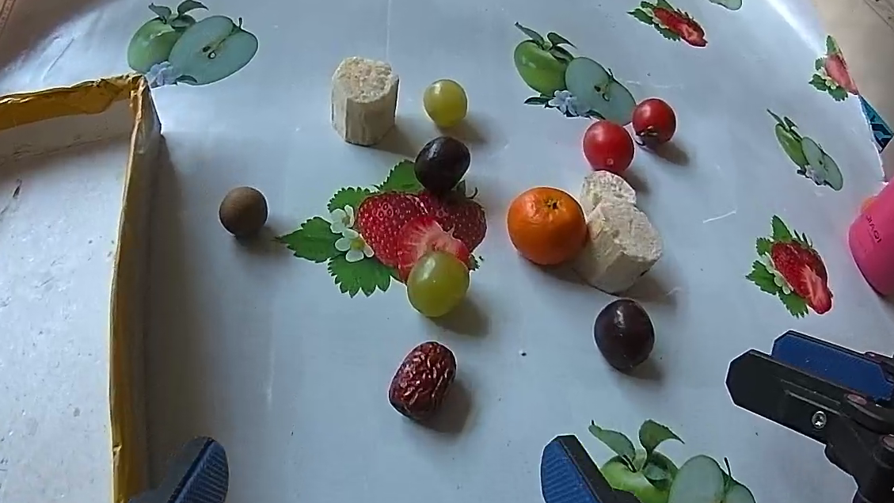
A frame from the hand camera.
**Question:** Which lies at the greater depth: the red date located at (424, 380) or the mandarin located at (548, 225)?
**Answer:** mandarin

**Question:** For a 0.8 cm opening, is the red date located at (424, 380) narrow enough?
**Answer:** No.

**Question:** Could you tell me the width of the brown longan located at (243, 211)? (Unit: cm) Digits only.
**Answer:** 2.1

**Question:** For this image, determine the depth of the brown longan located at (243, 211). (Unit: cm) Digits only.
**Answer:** 19.7

